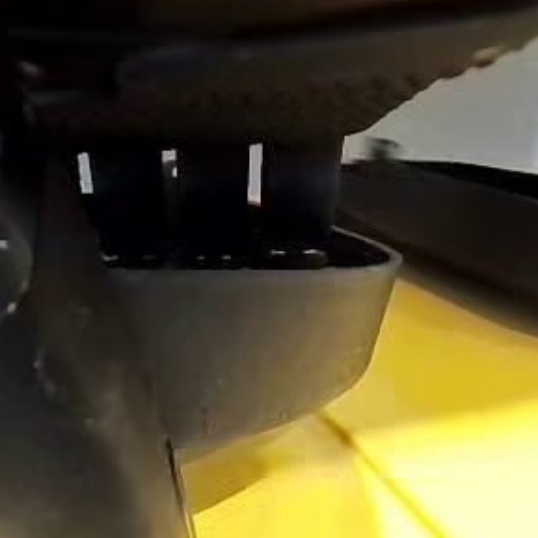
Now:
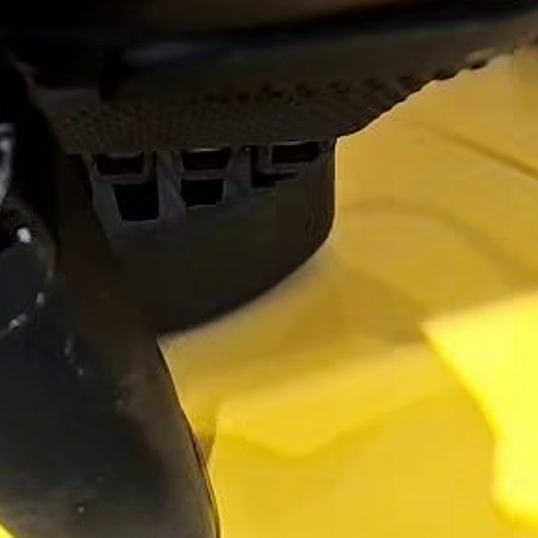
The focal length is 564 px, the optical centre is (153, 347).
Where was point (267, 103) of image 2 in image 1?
on the gripper
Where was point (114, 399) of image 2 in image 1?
on the gripper
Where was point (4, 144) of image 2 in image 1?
on the gripper
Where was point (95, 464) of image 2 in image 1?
on the gripper
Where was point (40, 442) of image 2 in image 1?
on the gripper
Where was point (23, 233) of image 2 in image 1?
on the gripper
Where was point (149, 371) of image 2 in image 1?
on the gripper
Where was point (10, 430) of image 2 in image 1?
on the gripper
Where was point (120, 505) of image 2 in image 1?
on the gripper
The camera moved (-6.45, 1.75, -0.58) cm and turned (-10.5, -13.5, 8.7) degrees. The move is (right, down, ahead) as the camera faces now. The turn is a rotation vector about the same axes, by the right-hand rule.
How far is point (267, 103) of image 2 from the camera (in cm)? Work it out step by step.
In image 1: it moves with the camera, so can't triangulate
Estimated depth ≈ 6.4 cm
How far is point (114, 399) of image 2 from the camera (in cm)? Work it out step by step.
In image 1: it moves with the camera, so can't triangulate
Estimated depth ≈ 6.6 cm
